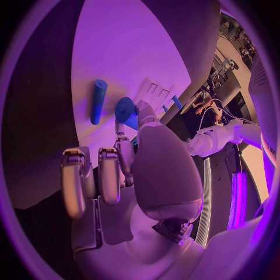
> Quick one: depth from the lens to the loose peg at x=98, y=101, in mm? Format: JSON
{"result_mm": 76}
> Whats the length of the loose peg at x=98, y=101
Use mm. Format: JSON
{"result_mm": 48}
